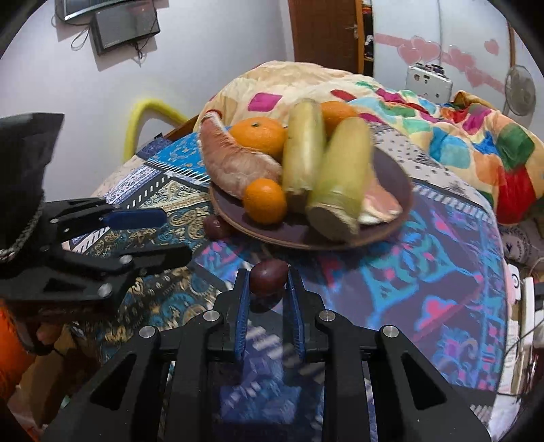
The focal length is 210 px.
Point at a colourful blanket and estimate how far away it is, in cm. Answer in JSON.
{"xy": [267, 88], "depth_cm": 55.3}
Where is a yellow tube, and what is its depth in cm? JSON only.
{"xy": [155, 105], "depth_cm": 100.1}
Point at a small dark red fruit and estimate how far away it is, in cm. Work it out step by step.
Position in the image: (269, 275)
Edge pixels: (268, 259), (268, 295)
Size in pixels = 295 - 259 = 36 px
Physical size ≈ 2.1 cm
Depth = focal length * physical size / size in pixels = 210 * 2.1 / 36 = 12.2 cm
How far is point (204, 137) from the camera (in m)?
0.18
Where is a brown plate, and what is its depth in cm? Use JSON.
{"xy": [293, 234], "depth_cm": 14.7}
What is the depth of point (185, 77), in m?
1.12
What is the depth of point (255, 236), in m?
0.14
